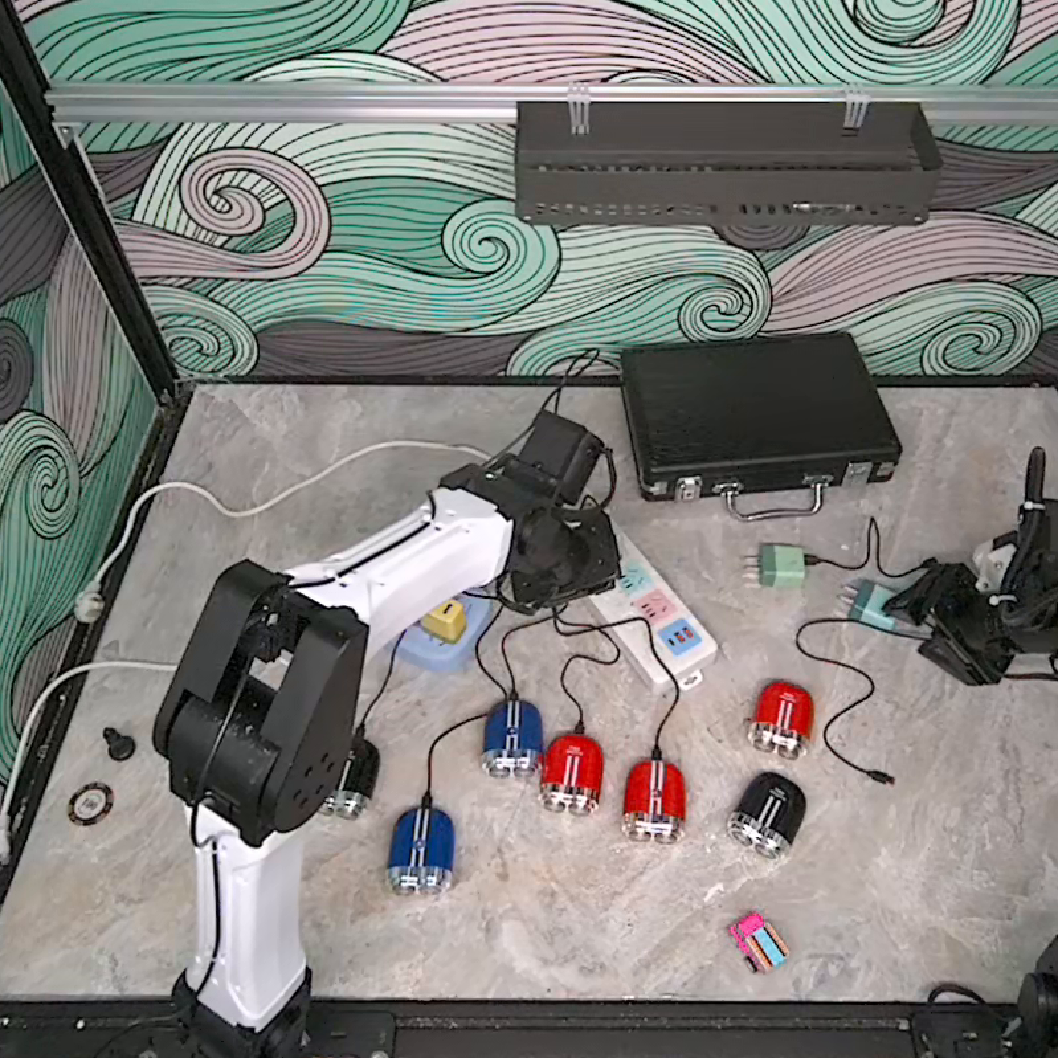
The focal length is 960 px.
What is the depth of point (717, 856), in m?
0.859
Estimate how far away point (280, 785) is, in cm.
50.6
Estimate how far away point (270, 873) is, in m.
0.574
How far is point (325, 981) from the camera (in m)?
0.797
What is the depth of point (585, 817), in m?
0.871
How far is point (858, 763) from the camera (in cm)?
91.3
